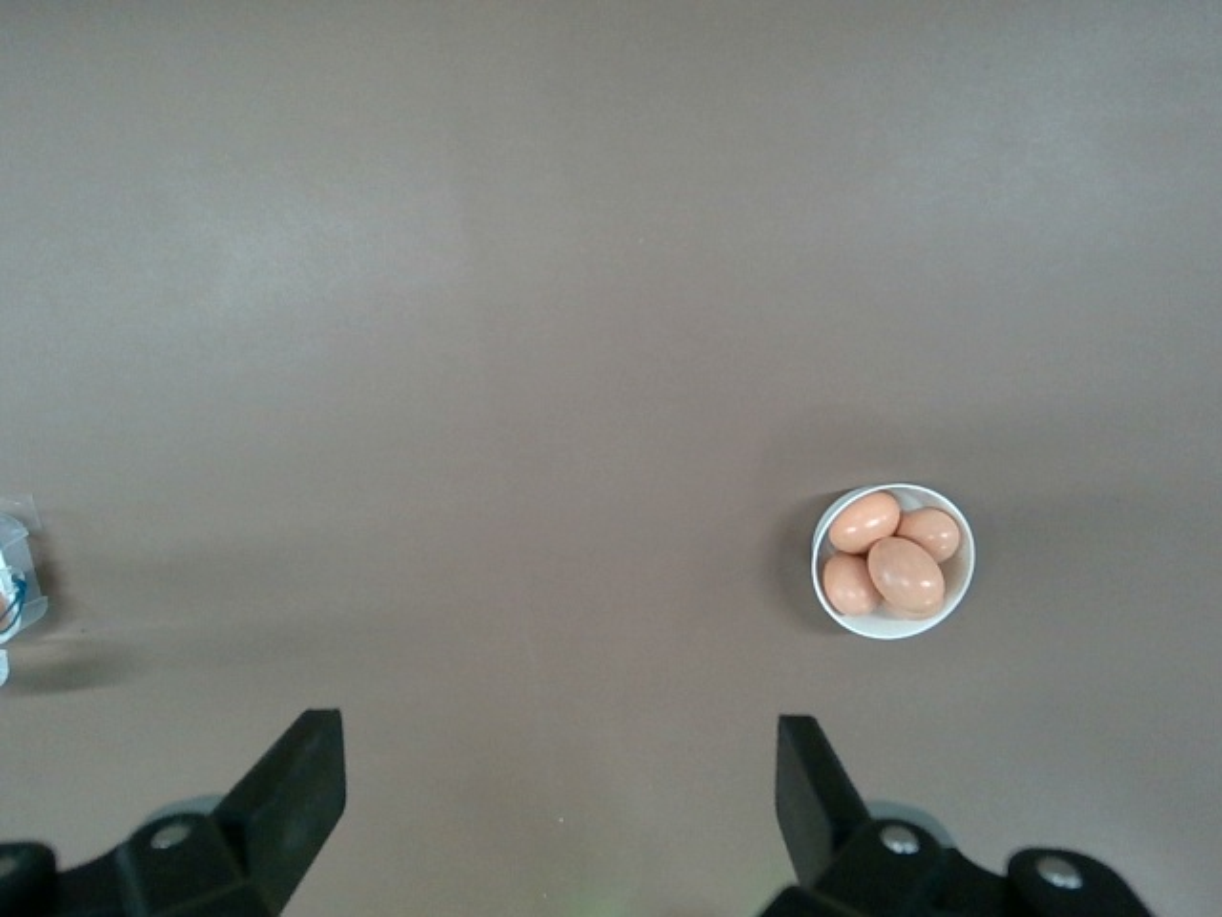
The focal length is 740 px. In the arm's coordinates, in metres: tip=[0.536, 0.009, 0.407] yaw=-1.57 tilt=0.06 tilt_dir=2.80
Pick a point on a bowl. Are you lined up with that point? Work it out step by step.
Bowl: at (881, 625)
Where the gripper would land: (607, 445)
Error right in the picture ≈ 0.201 m
Error up in the picture ≈ -0.130 m
Picture right, in the arm's axes = (cos(yaw), sin(yaw)) = (cos(-1.57), sin(-1.57)) = (0.001, -1.000)
Picture up, in the arm's axes = (-sin(yaw), cos(yaw)) = (1.000, 0.001)
Move = error right × picture right + error up × picture up = 0.201 × (0.001, -1.000) + (-0.130) × (1.000, 0.001) = (-0.130, -0.201) m
Target = tip + move = (0.536, 0.009) + (-0.130, -0.201) = (0.406, -0.192) m
Length of the move = √((-0.130)² + (-0.201)²) = 0.239 m
Lined up (within 0.02 m)? 0.239 ≥ 0.02, so no
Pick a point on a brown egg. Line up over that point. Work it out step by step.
Brown egg: at (867, 520)
Where the gripper would land: (607, 445)
Error right in the picture ≈ 0.188 m
Error up in the picture ≈ -0.051 m
Picture right, in the arm's axes = (cos(yaw), sin(yaw)) = (cos(-1.57), sin(-1.57)) = (0.001, -1.000)
Picture up, in the arm's axes = (-sin(yaw), cos(yaw)) = (1.000, 0.001)
Move = error right × picture right + error up × picture up = 0.188 × (0.001, -1.000) + (-0.051) × (1.000, 0.001) = (-0.051, -0.188) m
Target = tip + move = (0.536, 0.009) + (-0.051, -0.188) = (0.485, -0.179) m
Length of the move = √((-0.051)² + (-0.188)²) = 0.195 m
Lined up before moving (within 0.02 m)? 0.195 ≥ 0.02, so no
